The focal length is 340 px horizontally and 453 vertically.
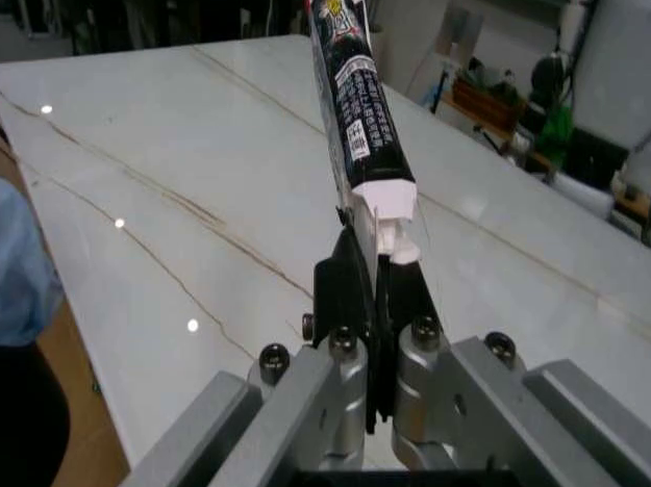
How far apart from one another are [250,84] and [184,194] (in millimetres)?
361

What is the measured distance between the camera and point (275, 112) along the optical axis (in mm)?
705

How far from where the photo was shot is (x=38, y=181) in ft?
1.502

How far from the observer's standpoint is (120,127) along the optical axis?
22.65 inches

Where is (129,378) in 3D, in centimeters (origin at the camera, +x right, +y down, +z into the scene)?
(-18.3, 9.5, 31.1)

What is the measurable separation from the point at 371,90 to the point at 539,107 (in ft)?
2.796

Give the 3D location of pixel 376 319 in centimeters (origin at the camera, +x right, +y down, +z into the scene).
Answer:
(1.5, 1.7, 10.0)

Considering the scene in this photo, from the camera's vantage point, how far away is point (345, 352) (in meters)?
0.086

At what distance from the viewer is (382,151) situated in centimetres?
12.5

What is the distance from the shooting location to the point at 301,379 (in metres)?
0.074

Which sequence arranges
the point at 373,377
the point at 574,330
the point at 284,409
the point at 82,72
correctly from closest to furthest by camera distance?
1. the point at 284,409
2. the point at 373,377
3. the point at 574,330
4. the point at 82,72

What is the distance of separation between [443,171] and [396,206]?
0.600 m

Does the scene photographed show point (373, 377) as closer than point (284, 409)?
No

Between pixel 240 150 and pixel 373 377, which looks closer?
pixel 373 377

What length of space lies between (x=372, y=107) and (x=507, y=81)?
7.594 ft

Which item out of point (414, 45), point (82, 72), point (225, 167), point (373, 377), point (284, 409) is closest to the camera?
point (284, 409)

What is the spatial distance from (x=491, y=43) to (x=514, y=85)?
25.6 cm

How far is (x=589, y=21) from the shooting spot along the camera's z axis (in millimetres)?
695

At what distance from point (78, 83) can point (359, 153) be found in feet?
2.468

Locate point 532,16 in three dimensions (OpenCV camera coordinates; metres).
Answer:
(1.222, -1.004, 1.953)

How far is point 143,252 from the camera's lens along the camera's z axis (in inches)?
16.11

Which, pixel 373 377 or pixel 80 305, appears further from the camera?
pixel 80 305

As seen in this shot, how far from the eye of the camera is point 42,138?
1.706ft
